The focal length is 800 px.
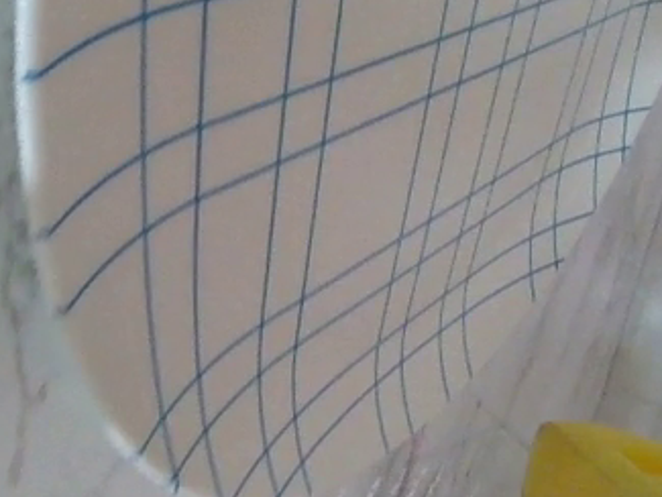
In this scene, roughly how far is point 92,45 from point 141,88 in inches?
0.46

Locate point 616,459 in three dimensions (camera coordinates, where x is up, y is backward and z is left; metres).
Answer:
(-0.021, -0.085, -0.028)

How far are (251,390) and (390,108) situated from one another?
61 mm

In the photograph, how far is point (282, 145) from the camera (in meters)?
0.133

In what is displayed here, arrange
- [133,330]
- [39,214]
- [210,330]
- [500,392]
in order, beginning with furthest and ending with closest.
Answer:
[500,392]
[210,330]
[133,330]
[39,214]

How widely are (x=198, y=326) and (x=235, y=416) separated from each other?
2.7cm

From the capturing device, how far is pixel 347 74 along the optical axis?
0.459ft

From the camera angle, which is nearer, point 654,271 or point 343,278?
point 343,278

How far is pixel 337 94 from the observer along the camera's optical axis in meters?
0.140

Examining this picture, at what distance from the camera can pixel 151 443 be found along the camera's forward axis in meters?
0.127

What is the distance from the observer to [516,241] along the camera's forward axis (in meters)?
0.247

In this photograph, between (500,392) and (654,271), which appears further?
(654,271)

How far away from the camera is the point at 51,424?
12.5 centimetres

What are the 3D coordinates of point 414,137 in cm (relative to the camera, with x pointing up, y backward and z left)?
(2.3, -17.1, -1.7)

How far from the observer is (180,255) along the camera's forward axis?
0.396 feet

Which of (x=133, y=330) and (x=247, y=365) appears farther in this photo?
(x=247, y=365)

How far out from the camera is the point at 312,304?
0.164 metres

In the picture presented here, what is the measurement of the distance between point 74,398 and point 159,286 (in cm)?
2.6

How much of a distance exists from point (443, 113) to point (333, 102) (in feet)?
0.145

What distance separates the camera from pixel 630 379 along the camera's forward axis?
53.6 cm

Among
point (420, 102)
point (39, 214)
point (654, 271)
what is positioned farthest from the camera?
point (654, 271)

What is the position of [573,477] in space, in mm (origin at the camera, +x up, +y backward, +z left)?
(-24, -89, -25)

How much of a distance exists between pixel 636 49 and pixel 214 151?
18.8cm
